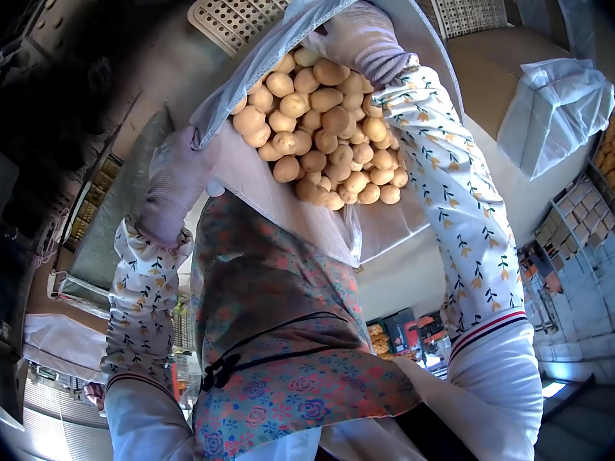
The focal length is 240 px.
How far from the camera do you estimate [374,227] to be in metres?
0.531

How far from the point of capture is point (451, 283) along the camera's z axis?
20.2 centimetres

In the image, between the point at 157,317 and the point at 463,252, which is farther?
the point at 157,317

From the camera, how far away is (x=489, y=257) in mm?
165

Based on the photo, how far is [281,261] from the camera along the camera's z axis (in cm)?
48.5

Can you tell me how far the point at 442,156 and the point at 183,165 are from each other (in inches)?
9.79

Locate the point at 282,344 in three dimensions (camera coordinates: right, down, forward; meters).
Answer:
(-0.030, 0.138, 0.264)

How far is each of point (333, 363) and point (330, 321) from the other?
5.33 inches

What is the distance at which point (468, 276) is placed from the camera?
17.6cm

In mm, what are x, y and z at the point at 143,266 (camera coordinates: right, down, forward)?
(-159, 35, 188)

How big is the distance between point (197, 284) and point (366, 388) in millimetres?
369

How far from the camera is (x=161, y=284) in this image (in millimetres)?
212

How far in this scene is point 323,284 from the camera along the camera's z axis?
0.497 metres

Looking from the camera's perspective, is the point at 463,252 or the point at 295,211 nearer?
the point at 463,252

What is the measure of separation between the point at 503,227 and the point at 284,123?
0.346 m

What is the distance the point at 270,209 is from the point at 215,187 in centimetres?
8.7

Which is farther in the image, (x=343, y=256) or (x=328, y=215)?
(x=328, y=215)

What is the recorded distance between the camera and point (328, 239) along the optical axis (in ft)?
1.562

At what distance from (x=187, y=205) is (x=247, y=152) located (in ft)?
0.593

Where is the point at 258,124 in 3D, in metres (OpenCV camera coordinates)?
(-0.073, -0.159, 0.327)

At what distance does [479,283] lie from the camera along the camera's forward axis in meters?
0.167

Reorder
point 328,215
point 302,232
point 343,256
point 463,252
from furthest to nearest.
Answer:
point 328,215 → point 343,256 → point 302,232 → point 463,252

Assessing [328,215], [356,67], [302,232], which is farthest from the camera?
[328,215]
